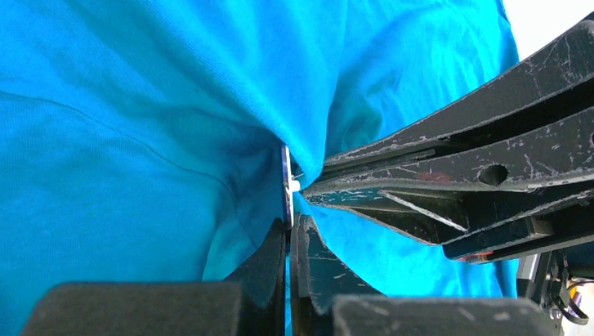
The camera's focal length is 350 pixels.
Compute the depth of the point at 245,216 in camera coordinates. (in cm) 16.0 cm
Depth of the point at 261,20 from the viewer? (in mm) 152 mm
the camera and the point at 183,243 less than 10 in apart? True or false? True
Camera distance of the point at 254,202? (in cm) 16.2 cm
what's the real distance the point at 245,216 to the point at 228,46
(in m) 0.073 m
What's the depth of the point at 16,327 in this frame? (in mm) 106 mm
